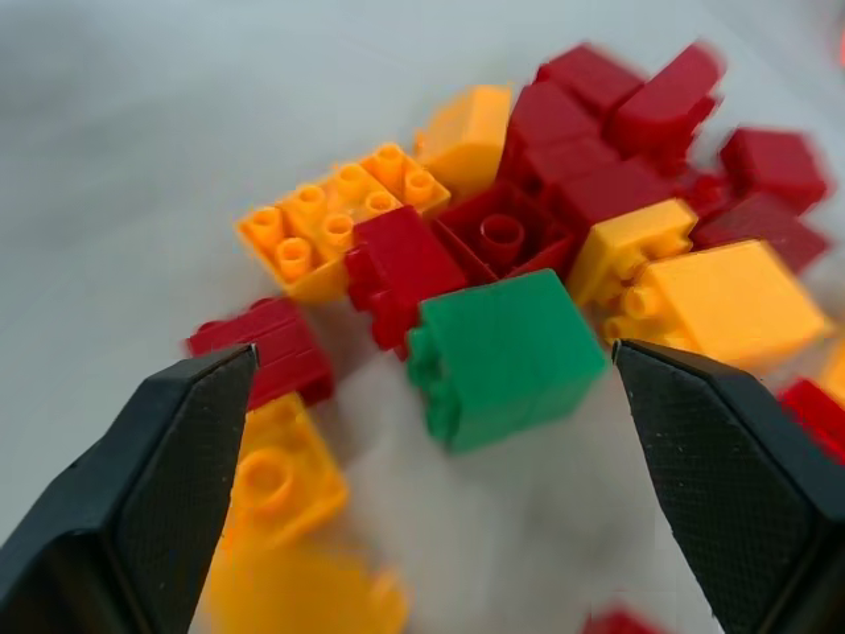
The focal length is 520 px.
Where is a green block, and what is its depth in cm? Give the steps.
Position in the image: (506, 355)
Edge pixels: (417, 386), (586, 325)
Span in the image = sqrt((586 - 417)**2 + (386 - 325)**2) = 180 px
Physical span ~ 4.6 cm
Depth = focal length * physical span / span in the image = 520 * 4.6 / 180 = 13.3 cm
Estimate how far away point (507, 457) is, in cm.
14.1
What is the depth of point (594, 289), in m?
0.16
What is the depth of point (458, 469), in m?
0.14
